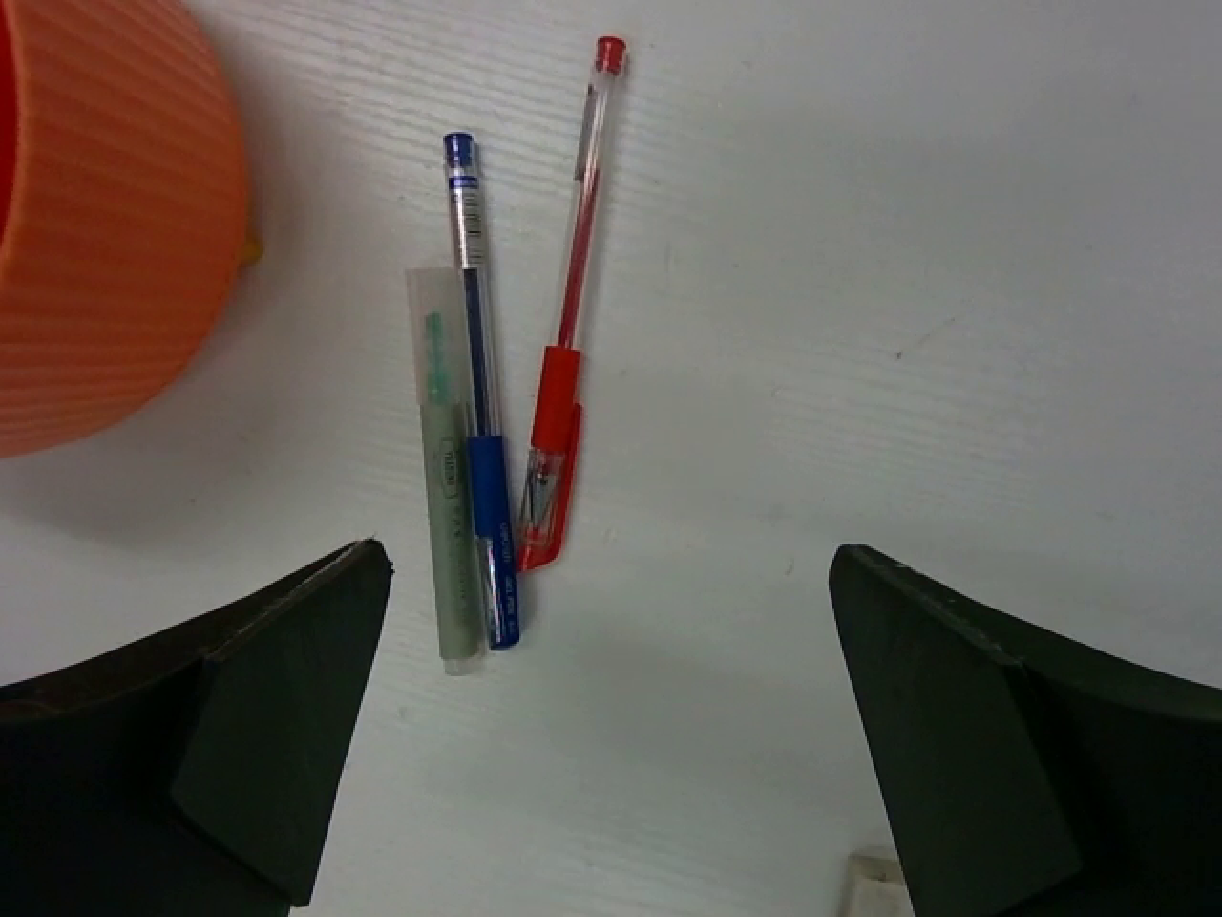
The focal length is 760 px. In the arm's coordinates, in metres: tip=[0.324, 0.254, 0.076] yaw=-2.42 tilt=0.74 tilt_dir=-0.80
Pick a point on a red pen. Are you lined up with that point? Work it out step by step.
Red pen: pixel (564, 325)
Where the gripper would land, going straight down: (621, 498)
Gap right in the picture ≈ -0.015 m
Gap up in the picture ≈ 0.049 m
Picture right, in the arm's axes = (cos(yaw), sin(yaw)) = (cos(-2.42), sin(-2.42)) = (-0.751, -0.661)
Picture up, in the arm's axes = (-sin(yaw), cos(yaw)) = (0.661, -0.751)
Move = gap right × picture right + gap up × picture up = -0.015 × (-0.751, -0.661) + 0.049 × (0.661, -0.751) = (0.044, -0.027) m
Goal = tip + move = (0.324, 0.254) + (0.044, -0.027) = (0.368, 0.227) m
Length of the move = √(0.044² + (-0.027)²) = 0.052 m
Lined up (within 0.02 m)? 0.052 ≥ 0.02, so no
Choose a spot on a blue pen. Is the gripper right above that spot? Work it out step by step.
Blue pen: pixel (478, 402)
Where the gripper would land, going straight down: (621, 498)
Gap right in the picture ≈ -0.041 m
Gap up in the picture ≈ 0.028 m
Picture right, in the arm's axes = (cos(yaw), sin(yaw)) = (cos(-2.42), sin(-2.42)) = (-0.751, -0.661)
Picture up, in the arm's axes = (-sin(yaw), cos(yaw)) = (0.661, -0.751)
Move = gap right × picture right + gap up × picture up = -0.041 × (-0.751, -0.661) + 0.028 × (0.661, -0.751) = (0.049, 0.006) m
Goal = tip + move = (0.324, 0.254) + (0.049, 0.006) = (0.373, 0.260) m
Length of the move = √(0.049² + 0.006²) = 0.049 m
Lined up (within 0.02 m)? 0.049 ≥ 0.02, so no
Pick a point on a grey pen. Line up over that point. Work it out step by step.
Grey pen: pixel (445, 478)
Where the gripper would land, going straight down: (621, 498)
Gap right in the picture ≈ -0.051 m
Gap up in the picture ≈ 0.006 m
Picture right, in the arm's axes = (cos(yaw), sin(yaw)) = (cos(-2.42), sin(-2.42)) = (-0.751, -0.661)
Picture up, in the arm's axes = (-sin(yaw), cos(yaw)) = (0.661, -0.751)
Move = gap right × picture right + gap up × picture up = -0.051 × (-0.751, -0.661) + 0.006 × (0.661, -0.751) = (0.042, 0.029) m
Goal = tip + move = (0.324, 0.254) + (0.042, 0.029) = (0.366, 0.283) m
Length of the move = √(0.042² + 0.029²) = 0.051 m
Lined up before moving (within 0.02 m)? 0.051 ≥ 0.02, so no
